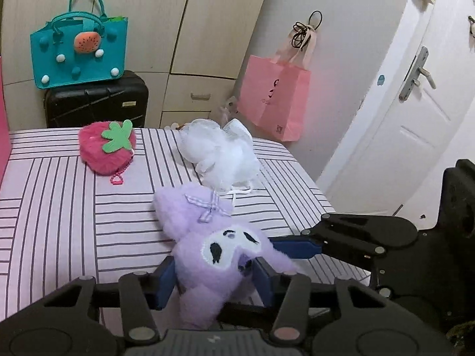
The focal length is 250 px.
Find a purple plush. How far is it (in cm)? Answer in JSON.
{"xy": [214, 251], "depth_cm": 15.1}
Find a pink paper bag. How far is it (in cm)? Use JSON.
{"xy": [275, 88], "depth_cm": 80.7}
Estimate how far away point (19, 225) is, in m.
0.156
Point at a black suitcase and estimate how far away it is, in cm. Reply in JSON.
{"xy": [80, 105], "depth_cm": 64.6}
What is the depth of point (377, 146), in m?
0.733
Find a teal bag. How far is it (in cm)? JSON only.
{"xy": [83, 50], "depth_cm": 53.3}
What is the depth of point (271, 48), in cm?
87.8
